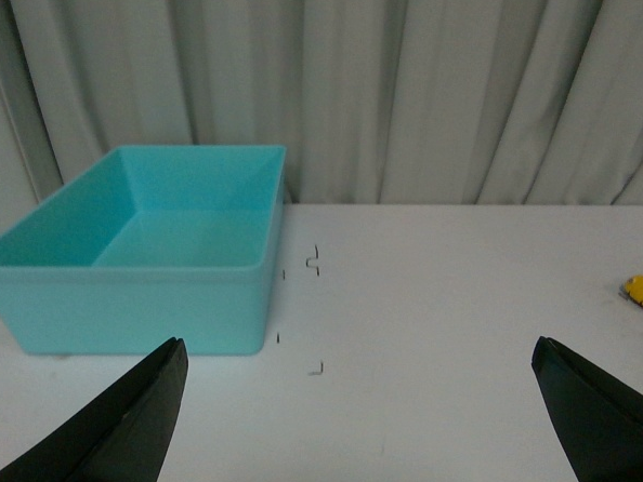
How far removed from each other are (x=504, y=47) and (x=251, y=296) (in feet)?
1.46

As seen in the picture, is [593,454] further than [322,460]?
No

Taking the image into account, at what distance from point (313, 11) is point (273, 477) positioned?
481 mm

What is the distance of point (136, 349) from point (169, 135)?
0.30 m

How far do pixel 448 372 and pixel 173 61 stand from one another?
476 millimetres

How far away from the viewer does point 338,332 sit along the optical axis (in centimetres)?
46.4

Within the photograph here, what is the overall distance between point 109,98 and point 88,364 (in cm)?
34.0

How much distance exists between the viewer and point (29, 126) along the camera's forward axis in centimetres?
54.1

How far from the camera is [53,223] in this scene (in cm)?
45.5

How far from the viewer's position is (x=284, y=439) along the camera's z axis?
35.4 centimetres

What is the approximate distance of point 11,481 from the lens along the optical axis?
60 millimetres

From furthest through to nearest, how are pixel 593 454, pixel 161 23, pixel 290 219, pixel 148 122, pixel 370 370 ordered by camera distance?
pixel 290 219 → pixel 148 122 → pixel 161 23 → pixel 370 370 → pixel 593 454

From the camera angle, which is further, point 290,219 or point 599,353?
point 290,219

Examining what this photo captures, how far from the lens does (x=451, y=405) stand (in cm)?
39.0

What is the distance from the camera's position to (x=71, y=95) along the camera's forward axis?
1.763 ft

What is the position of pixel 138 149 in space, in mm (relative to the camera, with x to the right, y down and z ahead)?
(-251, -125, 587)

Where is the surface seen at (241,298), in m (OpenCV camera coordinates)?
(-0.069, 0.050, 0.372)

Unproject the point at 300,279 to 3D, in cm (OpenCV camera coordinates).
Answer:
(-2.6, 4.8, 53.5)

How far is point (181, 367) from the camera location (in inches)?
3.71

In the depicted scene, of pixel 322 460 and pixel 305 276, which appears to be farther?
pixel 305 276

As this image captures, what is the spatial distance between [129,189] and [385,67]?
0.39 meters

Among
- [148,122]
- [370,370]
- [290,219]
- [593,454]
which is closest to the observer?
[593,454]

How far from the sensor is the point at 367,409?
0.38m
